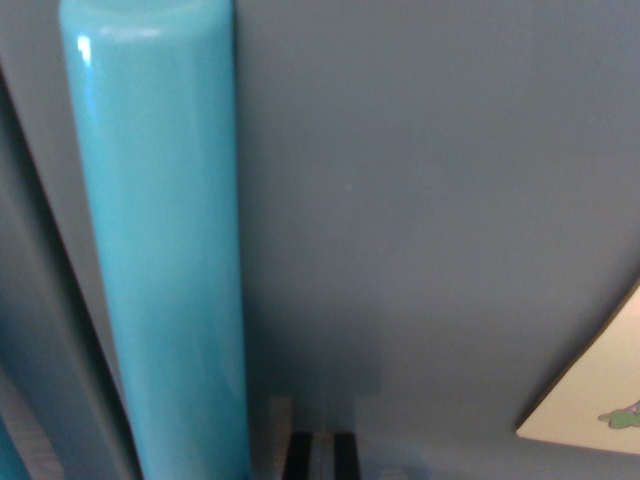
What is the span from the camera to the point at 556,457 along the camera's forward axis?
0.149 metres

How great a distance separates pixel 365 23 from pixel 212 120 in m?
0.026

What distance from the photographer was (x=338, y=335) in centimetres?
12.5

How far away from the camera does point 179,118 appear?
87mm

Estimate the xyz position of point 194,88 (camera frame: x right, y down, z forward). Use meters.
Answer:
(-0.019, -0.023, 0.088)

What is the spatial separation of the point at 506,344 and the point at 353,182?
0.164 feet

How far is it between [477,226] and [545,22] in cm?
3.5

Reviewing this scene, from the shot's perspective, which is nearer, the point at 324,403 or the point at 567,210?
the point at 567,210

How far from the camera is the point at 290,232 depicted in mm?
109

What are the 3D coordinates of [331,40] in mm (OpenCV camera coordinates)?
(1, -29, 87)

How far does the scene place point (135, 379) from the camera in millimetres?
110

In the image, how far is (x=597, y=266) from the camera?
4.35 inches

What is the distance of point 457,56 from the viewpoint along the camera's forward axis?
8.8 centimetres

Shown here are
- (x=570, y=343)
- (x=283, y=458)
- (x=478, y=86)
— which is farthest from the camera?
(x=283, y=458)

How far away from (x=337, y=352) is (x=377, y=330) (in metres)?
0.011

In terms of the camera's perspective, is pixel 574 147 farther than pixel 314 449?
No

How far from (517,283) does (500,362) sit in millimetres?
22

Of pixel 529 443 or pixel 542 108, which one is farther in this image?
pixel 529 443

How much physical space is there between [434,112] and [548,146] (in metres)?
0.019

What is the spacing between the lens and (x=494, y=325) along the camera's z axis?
0.398 ft

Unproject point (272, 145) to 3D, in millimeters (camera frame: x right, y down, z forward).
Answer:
(-8, -16, 98)

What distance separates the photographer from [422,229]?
0.352 ft

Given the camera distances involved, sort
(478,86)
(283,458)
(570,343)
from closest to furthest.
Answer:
1. (478,86)
2. (570,343)
3. (283,458)
